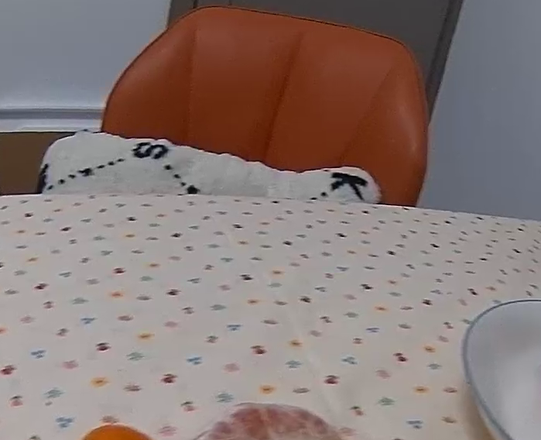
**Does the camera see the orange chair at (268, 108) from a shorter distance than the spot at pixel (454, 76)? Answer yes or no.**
yes

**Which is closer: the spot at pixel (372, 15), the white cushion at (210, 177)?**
the white cushion at (210, 177)

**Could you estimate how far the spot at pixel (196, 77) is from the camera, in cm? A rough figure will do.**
approximately 86 centimeters

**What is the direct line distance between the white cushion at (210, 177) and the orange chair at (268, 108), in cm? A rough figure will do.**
approximately 17 centimeters

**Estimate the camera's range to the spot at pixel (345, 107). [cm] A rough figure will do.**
approximately 83 centimeters

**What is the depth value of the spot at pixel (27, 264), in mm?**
approximately 384 millimeters

